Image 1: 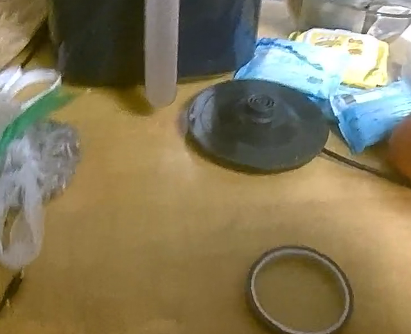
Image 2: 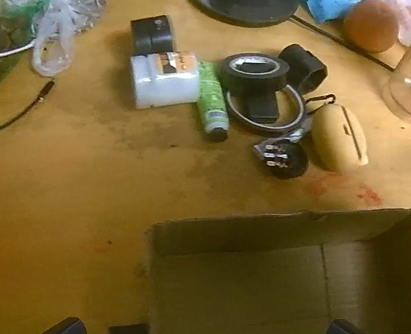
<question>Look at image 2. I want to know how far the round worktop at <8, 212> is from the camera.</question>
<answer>319 mm</answer>
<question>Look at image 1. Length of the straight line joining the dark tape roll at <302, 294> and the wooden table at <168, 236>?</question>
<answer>125 mm</answer>
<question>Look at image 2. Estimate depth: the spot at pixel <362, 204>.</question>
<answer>366 mm</answer>
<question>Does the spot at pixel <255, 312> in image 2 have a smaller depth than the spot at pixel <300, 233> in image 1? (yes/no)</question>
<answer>Yes</answer>
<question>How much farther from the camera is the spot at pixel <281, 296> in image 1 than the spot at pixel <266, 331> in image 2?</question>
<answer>84 mm</answer>
